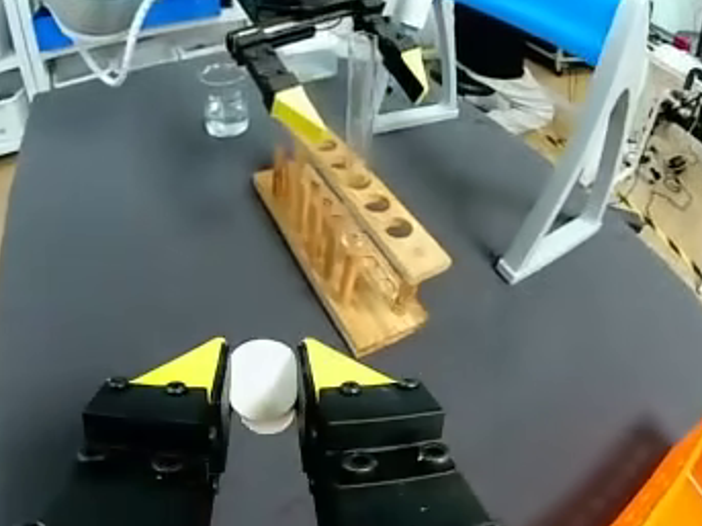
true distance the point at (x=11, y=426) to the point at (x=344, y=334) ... 28.0 centimeters
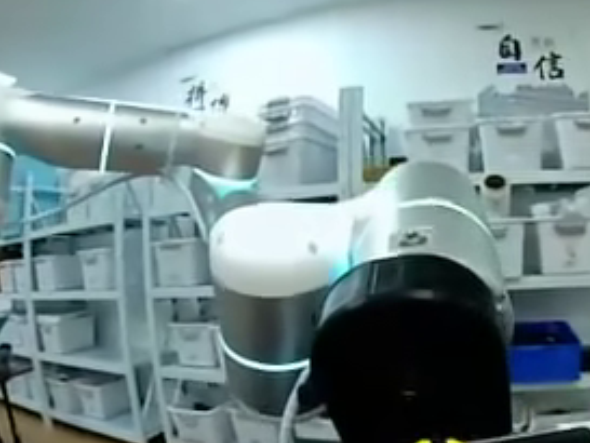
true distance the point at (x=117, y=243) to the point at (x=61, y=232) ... 75.4 centimeters
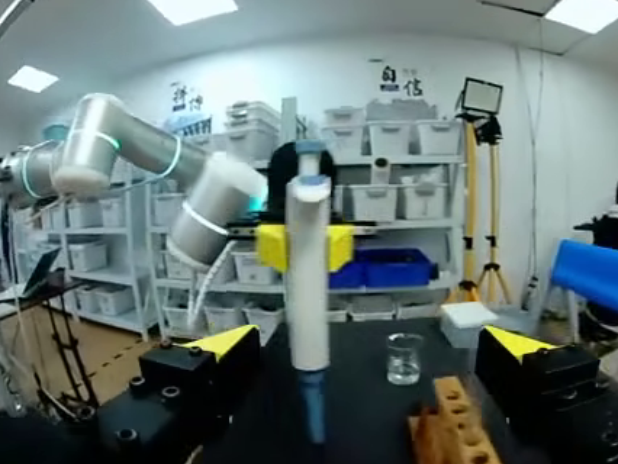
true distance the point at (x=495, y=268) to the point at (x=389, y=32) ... 220.3 centimeters
